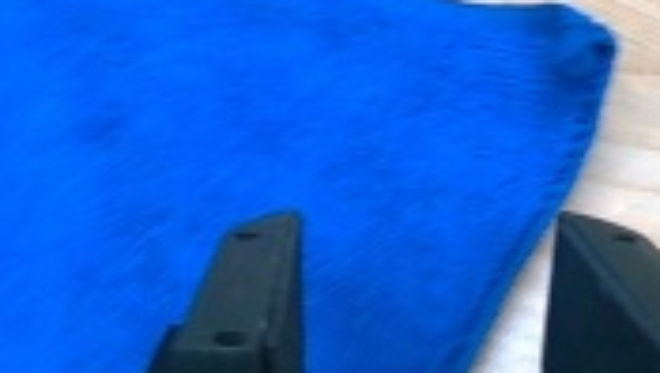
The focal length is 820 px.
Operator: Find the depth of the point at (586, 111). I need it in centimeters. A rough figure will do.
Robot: Approximately 16 centimeters
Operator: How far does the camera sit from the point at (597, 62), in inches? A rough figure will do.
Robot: Approximately 6 inches
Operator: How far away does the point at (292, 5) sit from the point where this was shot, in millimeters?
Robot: Approximately 182 millimeters
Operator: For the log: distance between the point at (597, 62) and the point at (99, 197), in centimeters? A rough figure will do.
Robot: Approximately 10 centimeters
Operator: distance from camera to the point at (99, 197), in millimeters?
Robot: Approximately 155 millimeters
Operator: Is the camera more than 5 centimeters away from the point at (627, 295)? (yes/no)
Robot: Yes
